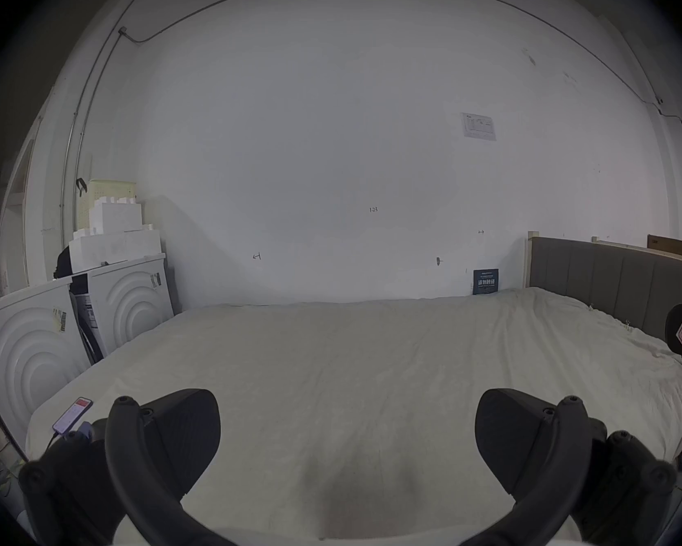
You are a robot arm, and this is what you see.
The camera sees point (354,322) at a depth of 86.9 cm.
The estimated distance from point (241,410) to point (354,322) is 54.3 cm.
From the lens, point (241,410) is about 40.5 cm away.
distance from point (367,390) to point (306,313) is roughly 59.6 cm
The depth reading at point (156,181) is 117.8 cm.
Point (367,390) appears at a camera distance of 46.6 cm.
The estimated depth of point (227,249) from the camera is 122.9 cm.
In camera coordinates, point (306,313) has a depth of 101.8 cm.
